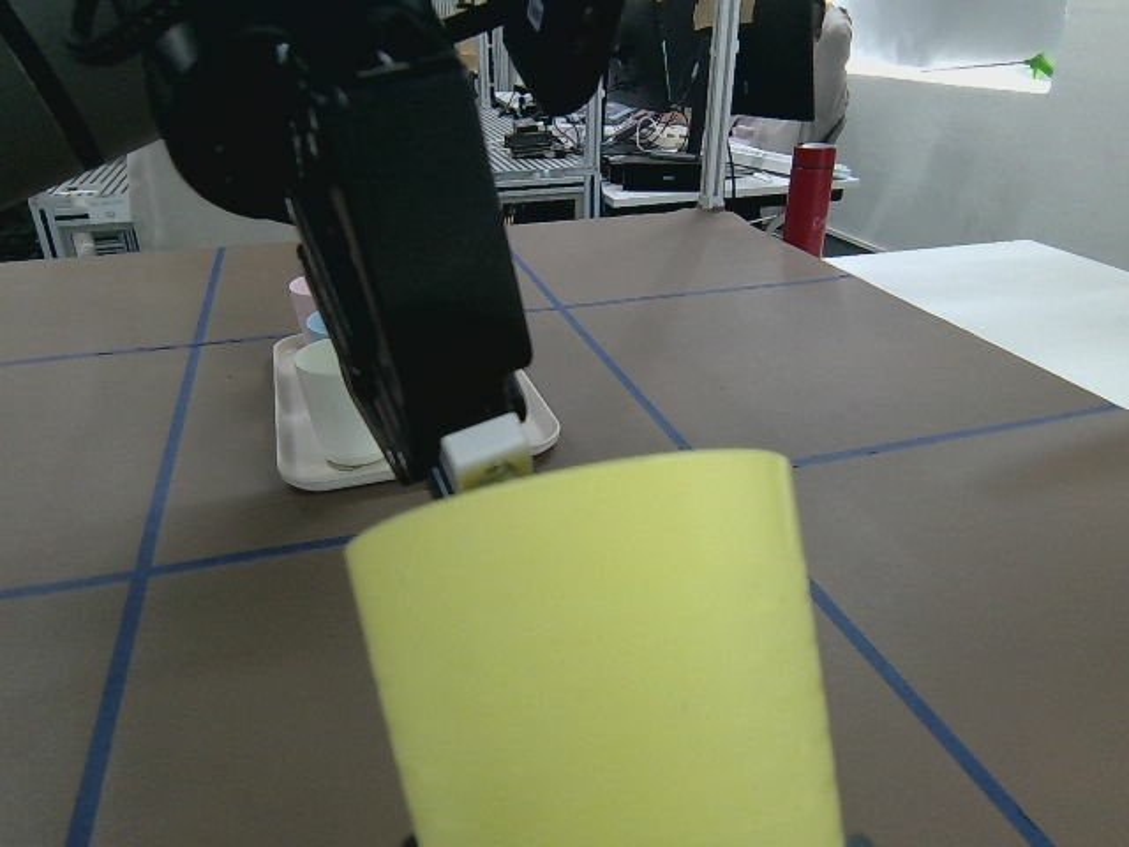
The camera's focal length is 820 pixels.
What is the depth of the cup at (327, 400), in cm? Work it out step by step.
Actual size ~ 9.8 cm
Opposite edges: (304, 348), (358, 467)
Size in pixels = sqrt((358 - 304)**2 + (467 - 348)**2) = 131 px
Distance from the camera = focal length * actual size / size in pixels = 820 * 9.8 / 131 = 61.3 cm
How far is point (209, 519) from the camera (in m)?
0.57
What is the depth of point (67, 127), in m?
0.31
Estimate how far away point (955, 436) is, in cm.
67.5
